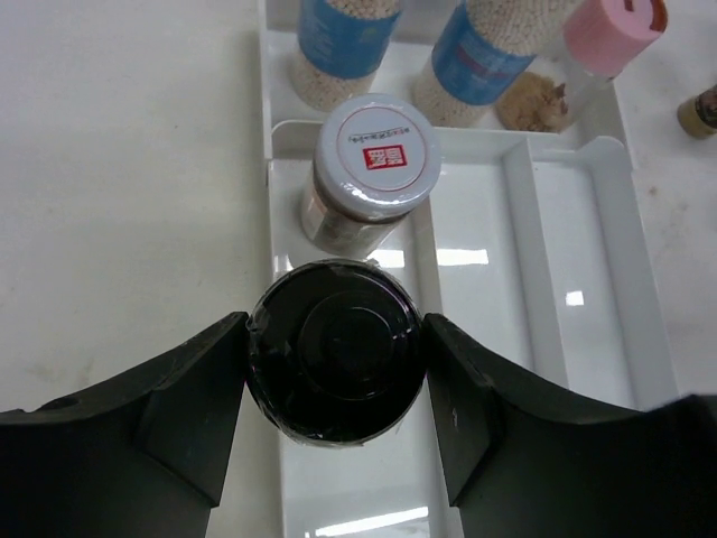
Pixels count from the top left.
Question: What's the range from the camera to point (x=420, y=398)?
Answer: 28.5 centimeters

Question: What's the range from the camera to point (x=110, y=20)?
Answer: 30.1 centimeters

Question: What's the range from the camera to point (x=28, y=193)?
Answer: 26.5 centimeters

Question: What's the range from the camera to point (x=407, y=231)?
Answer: 30.8 centimeters

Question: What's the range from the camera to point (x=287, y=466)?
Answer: 25.9 centimeters

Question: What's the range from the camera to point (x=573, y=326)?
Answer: 32.0 centimeters

